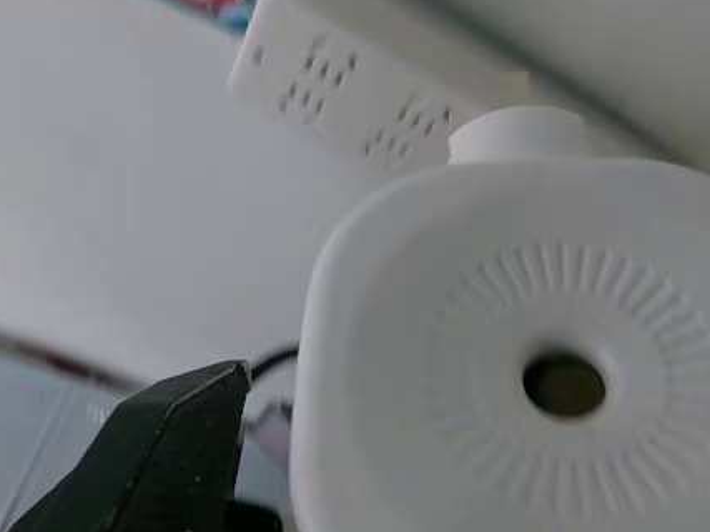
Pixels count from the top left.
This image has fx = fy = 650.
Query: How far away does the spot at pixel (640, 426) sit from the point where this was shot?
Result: That's 6.5 cm.
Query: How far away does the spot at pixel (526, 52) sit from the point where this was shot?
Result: That's 25.3 cm.
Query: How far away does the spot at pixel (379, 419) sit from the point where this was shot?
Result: That's 6.6 cm.
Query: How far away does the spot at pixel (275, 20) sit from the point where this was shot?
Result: That's 23.1 cm.
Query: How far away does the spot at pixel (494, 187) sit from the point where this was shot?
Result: That's 7.1 cm.
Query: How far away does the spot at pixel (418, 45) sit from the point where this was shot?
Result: That's 22.7 cm.
